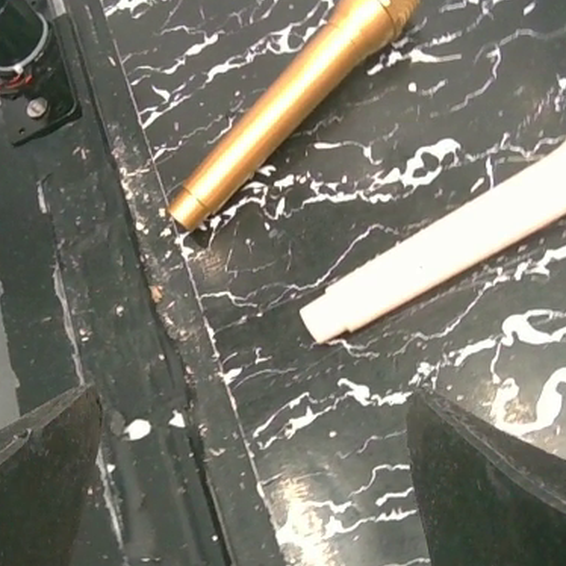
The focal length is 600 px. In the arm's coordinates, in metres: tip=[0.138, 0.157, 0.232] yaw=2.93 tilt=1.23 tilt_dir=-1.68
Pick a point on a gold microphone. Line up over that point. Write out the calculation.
Gold microphone: at (374, 9)
Spot straight below the gripper: (360, 480)
Error right in the image ≈ 0.034 m
Error up in the image ≈ 0.302 m
Image right, in the arm's axes = (cos(yaw), sin(yaw)) = (cos(2.93), sin(2.93)) = (-0.978, 0.210)
Image up, in the arm's axes = (-sin(yaw), cos(yaw)) = (-0.210, -0.978)
Move = error right × image right + error up × image up = 0.034 × (-0.978, 0.210) + 0.302 × (-0.210, -0.978) = (-0.097, -0.288) m
Target = tip + move = (0.138, 0.157) + (-0.097, -0.288) = (0.041, -0.131) m
Length of the move = √((-0.097)² + (-0.288)²) = 0.304 m
Lined up to begin with (within 0.02 m)? 0.304 ≥ 0.02, so no
